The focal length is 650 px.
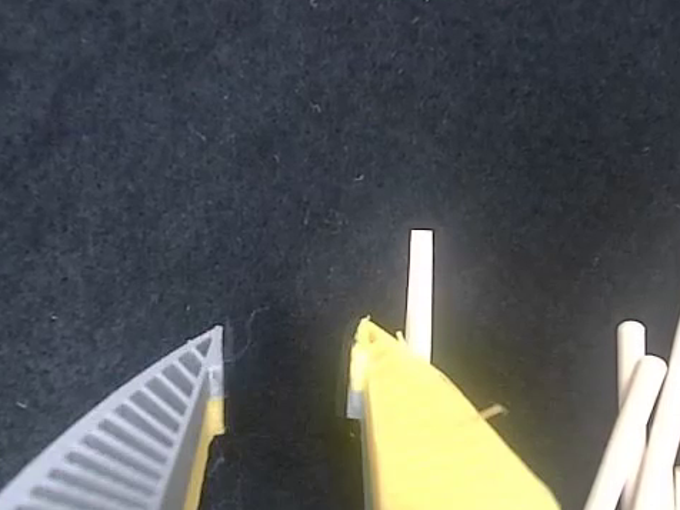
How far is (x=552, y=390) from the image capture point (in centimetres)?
14.9

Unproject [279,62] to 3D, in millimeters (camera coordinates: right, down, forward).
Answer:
(-12, -40, 133)

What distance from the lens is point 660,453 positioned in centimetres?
14.8

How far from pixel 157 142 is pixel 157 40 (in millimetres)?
20

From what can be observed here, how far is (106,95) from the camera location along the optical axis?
12.7cm

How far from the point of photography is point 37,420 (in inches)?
5.07

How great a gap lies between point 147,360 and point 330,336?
3.8cm

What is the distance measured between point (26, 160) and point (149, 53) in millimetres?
32

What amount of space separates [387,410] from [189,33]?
8.3 centimetres

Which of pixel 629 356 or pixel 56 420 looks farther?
pixel 629 356

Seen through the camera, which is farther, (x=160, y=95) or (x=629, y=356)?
(x=629, y=356)

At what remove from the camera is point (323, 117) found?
5.33 inches

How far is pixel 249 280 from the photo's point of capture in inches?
5.31

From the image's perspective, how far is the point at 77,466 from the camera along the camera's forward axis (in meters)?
0.089

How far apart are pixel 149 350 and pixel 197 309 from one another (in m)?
0.013

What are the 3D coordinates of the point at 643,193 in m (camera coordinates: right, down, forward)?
(0.067, -0.014, 0.149)

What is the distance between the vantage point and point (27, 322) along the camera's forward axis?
0.418 ft

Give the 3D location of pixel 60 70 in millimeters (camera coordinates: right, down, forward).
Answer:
(-55, -36, 126)

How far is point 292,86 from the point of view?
0.134 metres

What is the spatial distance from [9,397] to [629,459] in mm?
132
